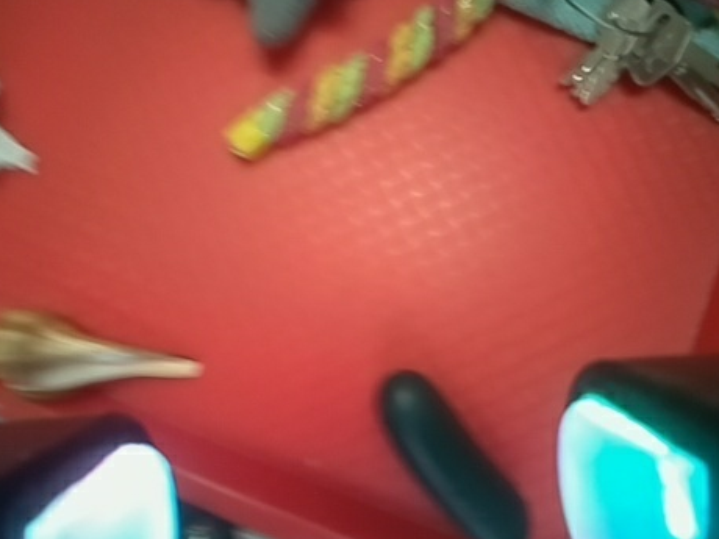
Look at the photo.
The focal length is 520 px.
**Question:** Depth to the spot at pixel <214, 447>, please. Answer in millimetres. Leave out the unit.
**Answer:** 192

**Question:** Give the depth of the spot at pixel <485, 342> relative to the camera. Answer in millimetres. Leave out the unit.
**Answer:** 191

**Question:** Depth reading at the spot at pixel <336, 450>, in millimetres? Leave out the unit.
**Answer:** 191

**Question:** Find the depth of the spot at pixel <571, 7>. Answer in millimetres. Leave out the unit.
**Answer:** 184

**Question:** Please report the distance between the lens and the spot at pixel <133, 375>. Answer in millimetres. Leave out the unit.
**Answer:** 187

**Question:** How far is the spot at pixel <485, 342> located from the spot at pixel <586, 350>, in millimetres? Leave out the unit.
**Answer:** 38

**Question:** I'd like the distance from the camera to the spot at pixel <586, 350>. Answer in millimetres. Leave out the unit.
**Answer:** 189

